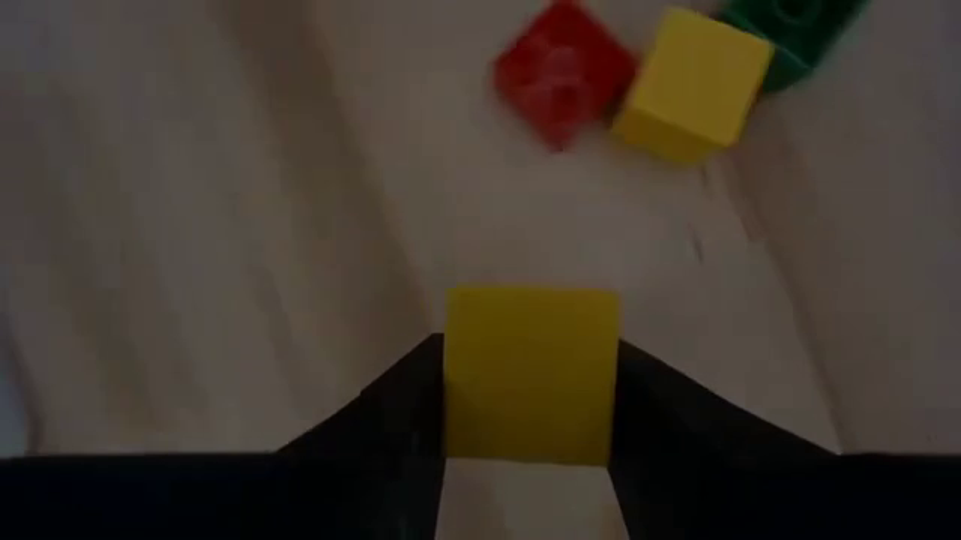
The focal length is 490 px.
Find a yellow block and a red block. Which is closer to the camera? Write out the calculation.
Yellow block: at (532, 336), depth ~ 8.0 cm
Red block: at (565, 68), depth ~ 13.8 cm
Comparison: 8.0 < 13.8
Closer: yellow block
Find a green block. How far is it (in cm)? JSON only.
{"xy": [802, 24], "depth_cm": 13.1}
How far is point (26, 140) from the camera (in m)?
0.168
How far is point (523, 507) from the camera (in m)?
0.164
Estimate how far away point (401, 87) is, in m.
0.161
